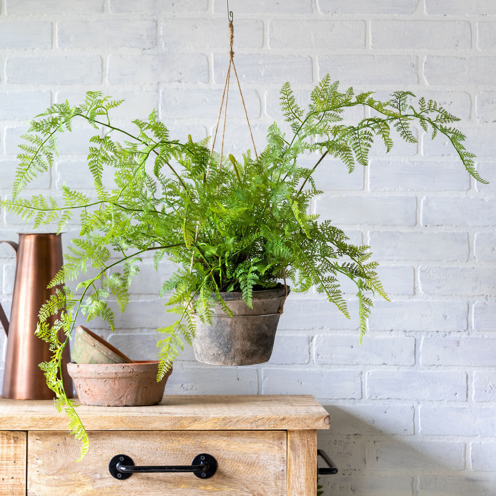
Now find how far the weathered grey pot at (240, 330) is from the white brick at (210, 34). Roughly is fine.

0.8 meters

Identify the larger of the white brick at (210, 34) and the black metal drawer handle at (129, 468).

the white brick

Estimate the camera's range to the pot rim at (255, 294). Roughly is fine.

1.2 meters

